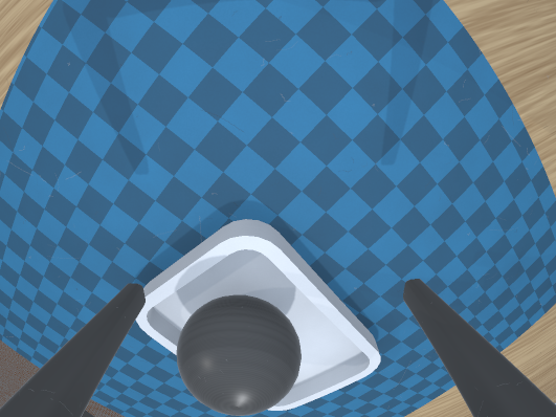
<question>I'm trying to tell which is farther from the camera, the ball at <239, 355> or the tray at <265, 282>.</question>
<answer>the tray</answer>
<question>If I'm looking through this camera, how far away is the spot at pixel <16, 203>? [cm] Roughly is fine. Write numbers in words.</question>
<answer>sixteen centimetres</answer>
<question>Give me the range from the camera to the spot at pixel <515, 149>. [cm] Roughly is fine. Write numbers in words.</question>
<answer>fifteen centimetres</answer>
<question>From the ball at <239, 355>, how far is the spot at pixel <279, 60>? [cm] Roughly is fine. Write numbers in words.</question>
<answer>thirteen centimetres</answer>
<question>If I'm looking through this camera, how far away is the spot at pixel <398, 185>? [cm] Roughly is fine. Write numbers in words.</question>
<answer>sixteen centimetres</answer>
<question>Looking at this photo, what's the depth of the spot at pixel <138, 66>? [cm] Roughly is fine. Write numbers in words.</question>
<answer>thirteen centimetres</answer>
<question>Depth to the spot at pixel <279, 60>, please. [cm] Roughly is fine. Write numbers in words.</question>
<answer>thirteen centimetres</answer>
